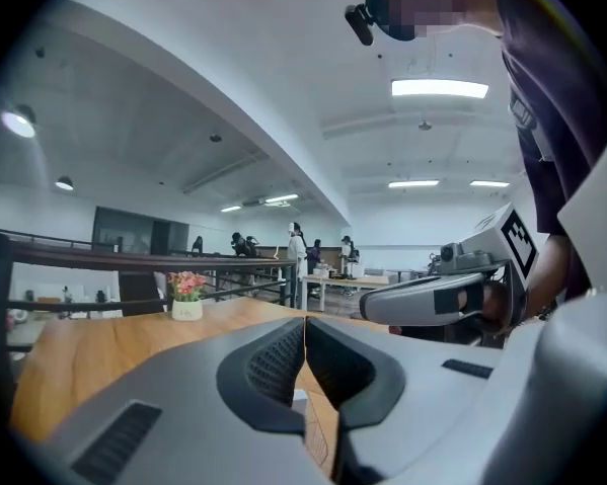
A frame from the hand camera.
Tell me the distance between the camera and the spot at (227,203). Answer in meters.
6.3
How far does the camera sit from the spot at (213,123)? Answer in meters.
2.5
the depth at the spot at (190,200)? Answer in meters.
5.5
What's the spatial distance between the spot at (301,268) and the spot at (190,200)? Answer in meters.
6.0
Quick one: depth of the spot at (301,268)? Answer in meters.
2.4
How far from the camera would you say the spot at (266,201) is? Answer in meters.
5.3
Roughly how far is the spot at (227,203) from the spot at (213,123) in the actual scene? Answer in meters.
4.2
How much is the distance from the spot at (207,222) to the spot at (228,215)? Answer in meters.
1.1
